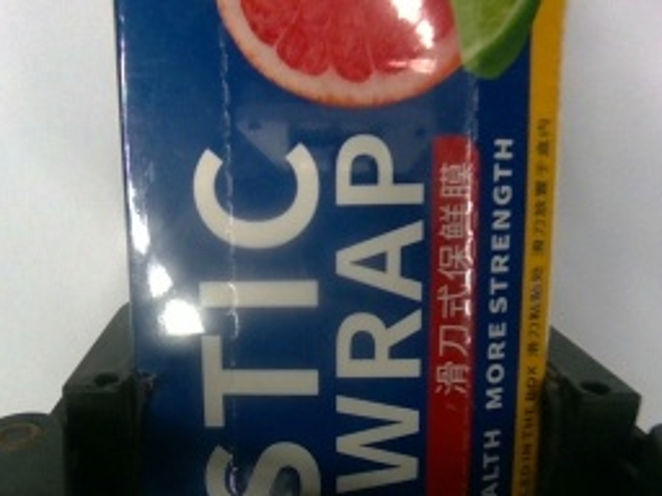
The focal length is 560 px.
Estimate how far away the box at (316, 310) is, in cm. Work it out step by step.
Actual size ≈ 4.8 cm
Edge pixels: (133, 310), (546, 310)
Apparent size = 546 − 133 = 413 px
Distance = focal length × actual size ÷ apparent size = 560 × 4.8 ÷ 413 = 6.5 cm
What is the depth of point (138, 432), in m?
0.07
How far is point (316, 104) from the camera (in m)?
0.06
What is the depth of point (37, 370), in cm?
13.6
